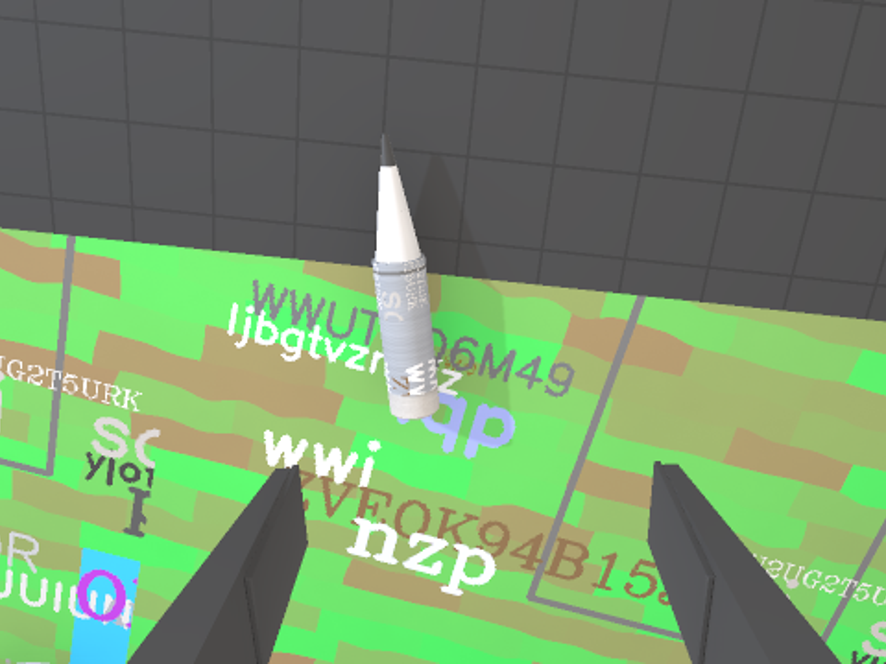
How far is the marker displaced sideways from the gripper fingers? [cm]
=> left: 2.3 centimetres
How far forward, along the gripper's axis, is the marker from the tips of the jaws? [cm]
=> 10.8 centimetres
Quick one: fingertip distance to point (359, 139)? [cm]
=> 14.4 centimetres
